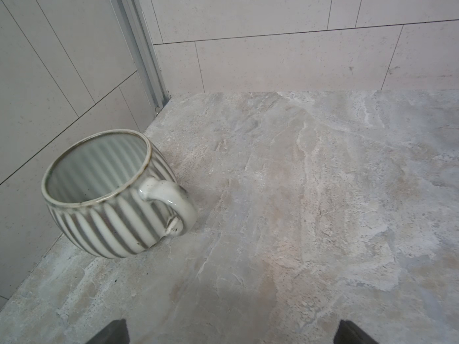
| the grey ribbed mug at (x=120, y=203) in-plane end effector correction (cm) | left by 7.7; up by 1.8 |
| gripper advance needed to reach the grey ribbed mug at (x=120, y=203) (cm) | 8.1 |
